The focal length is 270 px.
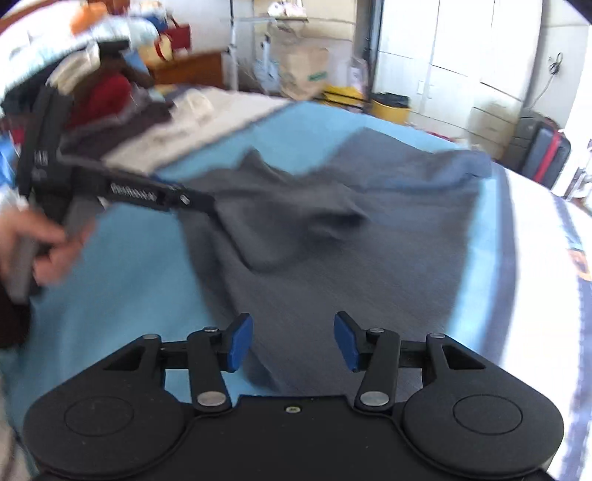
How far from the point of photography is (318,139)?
46.6 cm

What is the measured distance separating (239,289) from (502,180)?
1.656 feet

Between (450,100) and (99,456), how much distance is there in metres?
2.02

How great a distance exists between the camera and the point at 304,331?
20.8 cm

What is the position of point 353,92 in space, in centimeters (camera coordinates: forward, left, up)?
(157.1, -41.6, 110.7)

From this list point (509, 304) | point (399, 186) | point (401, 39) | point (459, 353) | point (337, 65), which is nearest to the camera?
point (459, 353)

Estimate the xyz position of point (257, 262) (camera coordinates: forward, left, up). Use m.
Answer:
(0.248, 0.031, -0.004)

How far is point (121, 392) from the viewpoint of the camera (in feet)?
0.17

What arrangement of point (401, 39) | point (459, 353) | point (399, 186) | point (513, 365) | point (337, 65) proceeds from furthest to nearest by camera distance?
point (337, 65), point (401, 39), point (399, 186), point (513, 365), point (459, 353)

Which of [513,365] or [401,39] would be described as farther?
[401,39]

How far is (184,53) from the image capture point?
3.273 ft

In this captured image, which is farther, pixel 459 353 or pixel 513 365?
pixel 513 365

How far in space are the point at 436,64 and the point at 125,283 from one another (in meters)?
1.91

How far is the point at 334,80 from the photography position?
1596 millimetres

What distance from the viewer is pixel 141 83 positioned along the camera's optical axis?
0.39 m

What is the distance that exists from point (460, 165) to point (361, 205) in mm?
183

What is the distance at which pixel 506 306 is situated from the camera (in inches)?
8.57

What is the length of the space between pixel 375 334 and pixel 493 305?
21.4cm

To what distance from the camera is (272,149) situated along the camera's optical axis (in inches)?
17.23

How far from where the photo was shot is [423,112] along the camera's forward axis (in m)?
1.50

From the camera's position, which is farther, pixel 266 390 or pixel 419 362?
pixel 266 390

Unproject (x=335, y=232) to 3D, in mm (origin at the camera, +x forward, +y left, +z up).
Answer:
(267, -43, 25)

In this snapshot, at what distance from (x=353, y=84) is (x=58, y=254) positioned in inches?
76.58
